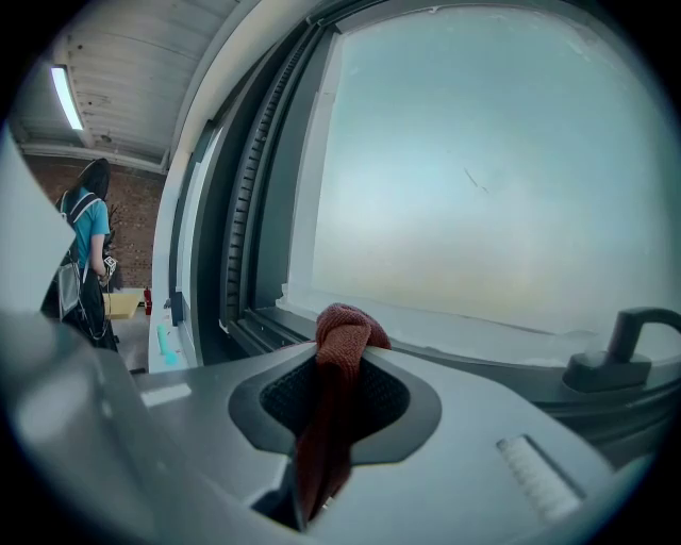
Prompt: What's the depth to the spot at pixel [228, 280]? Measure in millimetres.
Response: About 174 mm.

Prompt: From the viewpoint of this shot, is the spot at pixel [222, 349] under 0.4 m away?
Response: Yes.

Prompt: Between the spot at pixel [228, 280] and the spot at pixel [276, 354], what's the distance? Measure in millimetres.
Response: About 143 mm.

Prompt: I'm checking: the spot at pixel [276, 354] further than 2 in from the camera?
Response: Yes.

